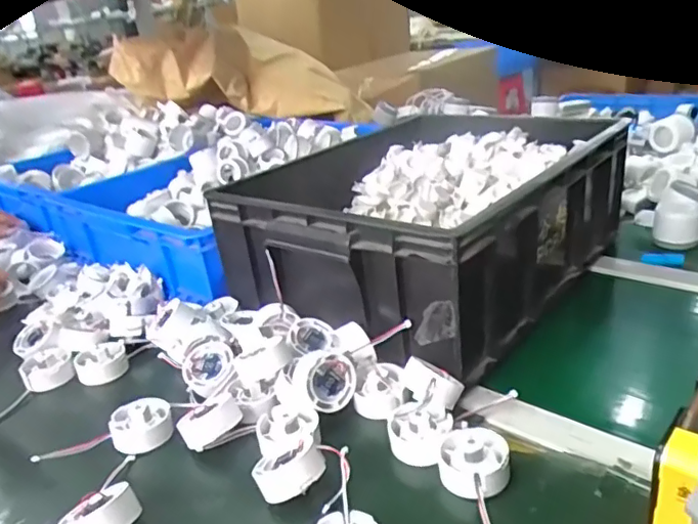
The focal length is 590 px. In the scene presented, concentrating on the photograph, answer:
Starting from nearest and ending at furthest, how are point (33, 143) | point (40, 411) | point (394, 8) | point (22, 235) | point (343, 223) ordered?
point (343, 223), point (40, 411), point (22, 235), point (33, 143), point (394, 8)

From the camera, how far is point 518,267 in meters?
0.605

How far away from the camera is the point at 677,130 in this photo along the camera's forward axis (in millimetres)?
971

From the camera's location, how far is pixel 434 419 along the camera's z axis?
1.637ft

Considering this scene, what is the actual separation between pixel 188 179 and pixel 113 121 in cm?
37.0

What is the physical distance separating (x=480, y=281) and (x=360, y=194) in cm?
32.6

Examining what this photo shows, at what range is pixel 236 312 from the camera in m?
0.701

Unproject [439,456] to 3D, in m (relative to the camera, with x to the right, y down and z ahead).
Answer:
(0.074, 0.158, 0.478)

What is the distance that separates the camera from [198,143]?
113.8 cm

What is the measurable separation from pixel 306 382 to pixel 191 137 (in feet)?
2.443

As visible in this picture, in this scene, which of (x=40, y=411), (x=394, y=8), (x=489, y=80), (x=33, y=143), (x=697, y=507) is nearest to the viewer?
(x=697, y=507)

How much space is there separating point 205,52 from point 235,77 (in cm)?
8.3

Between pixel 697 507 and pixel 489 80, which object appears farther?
pixel 489 80

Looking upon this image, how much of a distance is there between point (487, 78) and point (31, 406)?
74.82 inches

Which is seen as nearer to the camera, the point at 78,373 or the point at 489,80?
the point at 78,373

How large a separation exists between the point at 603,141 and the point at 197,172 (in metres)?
0.680

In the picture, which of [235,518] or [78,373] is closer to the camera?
[235,518]

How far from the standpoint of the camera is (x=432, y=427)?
496 mm

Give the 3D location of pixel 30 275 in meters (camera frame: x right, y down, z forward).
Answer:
(-0.488, 0.021, 0.900)

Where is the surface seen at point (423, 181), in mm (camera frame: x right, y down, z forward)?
(103, -112, 817)

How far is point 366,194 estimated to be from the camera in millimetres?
824

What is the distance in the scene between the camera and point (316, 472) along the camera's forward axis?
1.477 ft

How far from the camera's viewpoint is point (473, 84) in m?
2.072
